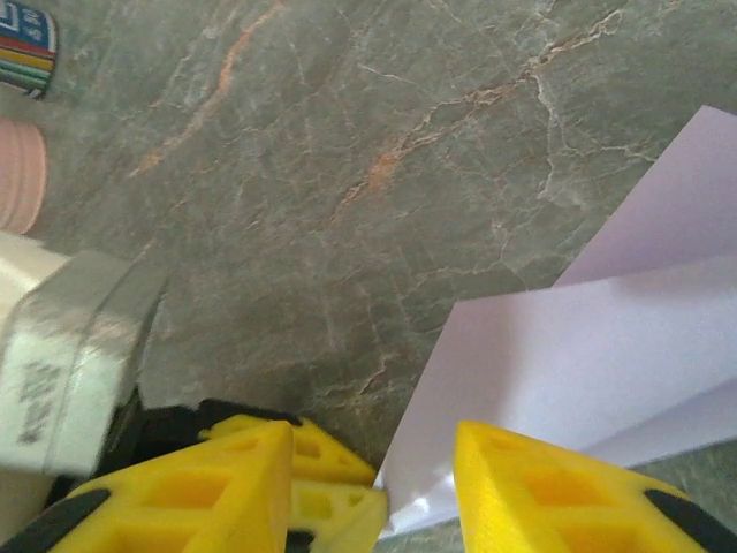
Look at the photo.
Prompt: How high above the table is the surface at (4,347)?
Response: 10.9cm

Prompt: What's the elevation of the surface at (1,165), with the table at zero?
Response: 2.8cm

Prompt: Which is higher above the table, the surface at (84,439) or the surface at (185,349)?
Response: The surface at (84,439)

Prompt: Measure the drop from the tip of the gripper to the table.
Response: 6.6cm

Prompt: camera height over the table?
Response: 14.4cm

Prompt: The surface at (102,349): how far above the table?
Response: 9.6cm

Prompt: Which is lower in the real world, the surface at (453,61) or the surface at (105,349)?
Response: The surface at (453,61)

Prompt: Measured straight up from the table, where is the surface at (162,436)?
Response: 6.0cm

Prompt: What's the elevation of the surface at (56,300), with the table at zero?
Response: 10.3cm

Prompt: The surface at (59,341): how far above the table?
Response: 10.2cm

